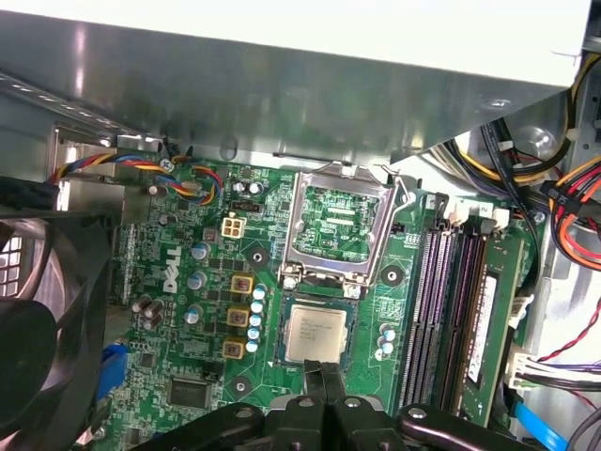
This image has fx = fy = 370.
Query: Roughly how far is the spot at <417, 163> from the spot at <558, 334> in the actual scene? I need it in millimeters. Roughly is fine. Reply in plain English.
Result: distance from the spot at <417, 163> to the spot at <558, 334> is roughly 136 mm
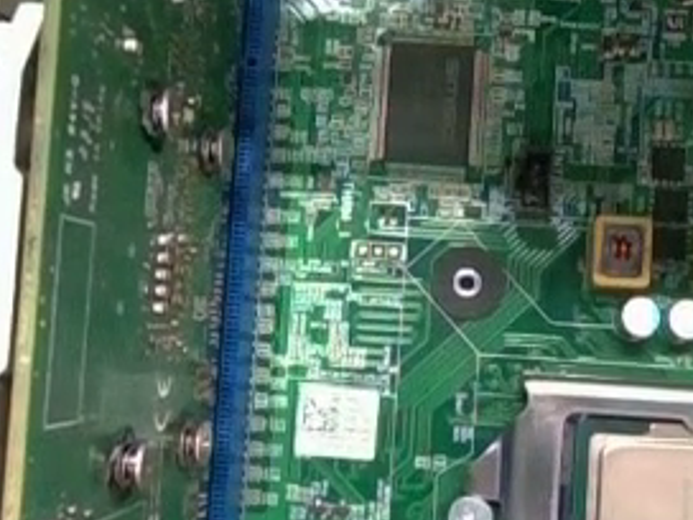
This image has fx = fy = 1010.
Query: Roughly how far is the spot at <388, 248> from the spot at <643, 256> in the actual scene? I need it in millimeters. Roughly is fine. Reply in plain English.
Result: distance from the spot at <388, 248> to the spot at <643, 256> is roughly 41 mm
